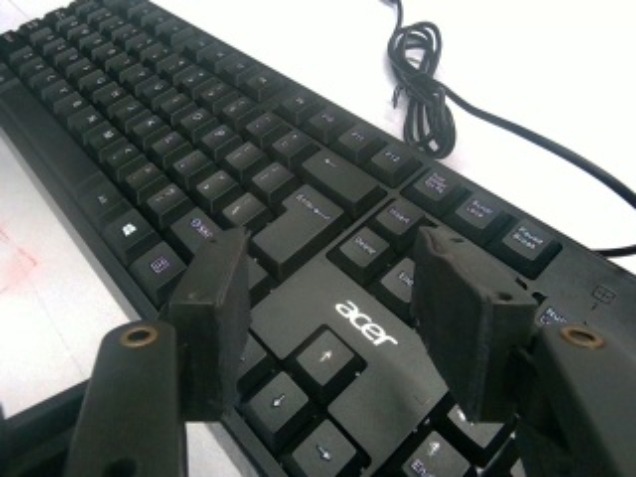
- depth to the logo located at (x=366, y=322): 0.142 metres
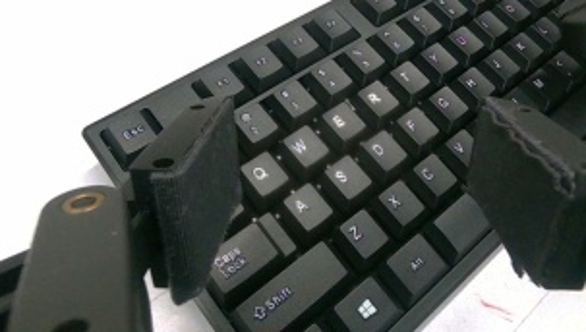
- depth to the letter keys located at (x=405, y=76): 0.174 metres
